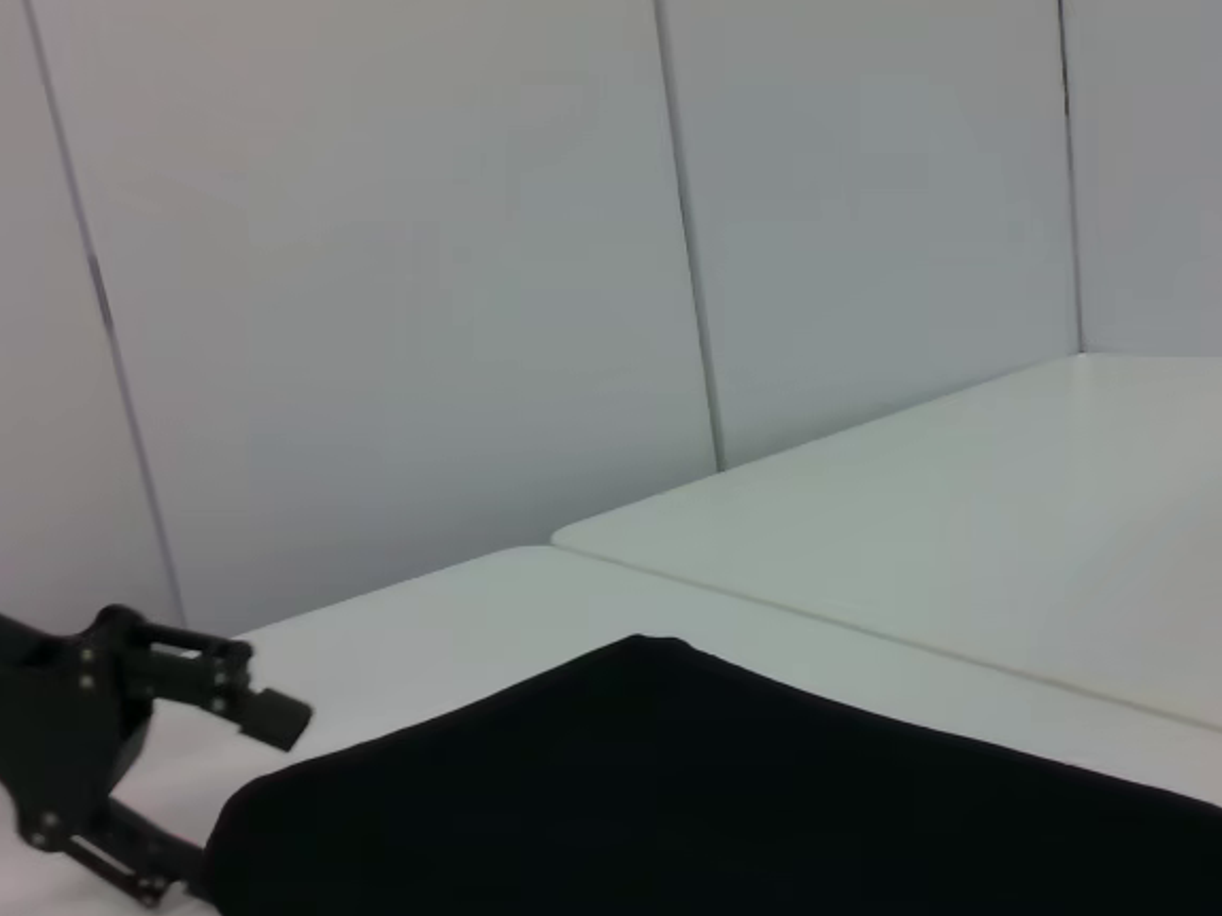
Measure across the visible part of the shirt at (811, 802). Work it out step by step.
True span ≈ 36.2 cm
Endpoints: (228, 802), (1203, 802)
Apparent span = 1203 - 228 = 975 px
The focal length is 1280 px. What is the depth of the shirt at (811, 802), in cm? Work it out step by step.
Distance = focal length * true span / apparent span = 1280 * 36.2 / 975 = 47.5 cm
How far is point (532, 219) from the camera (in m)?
0.902
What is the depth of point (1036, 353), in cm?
116.2
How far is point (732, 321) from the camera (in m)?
0.995
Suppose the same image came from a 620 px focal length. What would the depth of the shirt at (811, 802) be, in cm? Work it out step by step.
Distance = focal length * true span / apparent span = 620 * 36.2 / 975 = 23.0 cm
